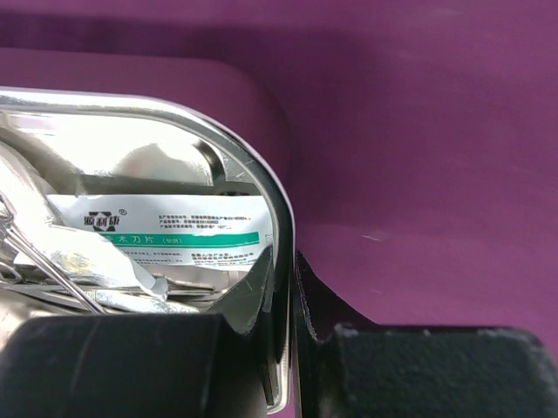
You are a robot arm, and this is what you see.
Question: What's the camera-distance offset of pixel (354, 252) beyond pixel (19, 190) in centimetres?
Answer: Roughly 4 centimetres.

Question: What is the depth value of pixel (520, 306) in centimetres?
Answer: Roughly 16 centimetres.

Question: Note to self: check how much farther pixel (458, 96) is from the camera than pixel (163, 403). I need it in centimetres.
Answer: Roughly 8 centimetres.

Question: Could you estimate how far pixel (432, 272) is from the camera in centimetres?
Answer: Roughly 16 centimetres.

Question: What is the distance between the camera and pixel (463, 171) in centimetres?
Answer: Roughly 12 centimetres.

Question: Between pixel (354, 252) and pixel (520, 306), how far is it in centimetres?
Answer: Roughly 8 centimetres.

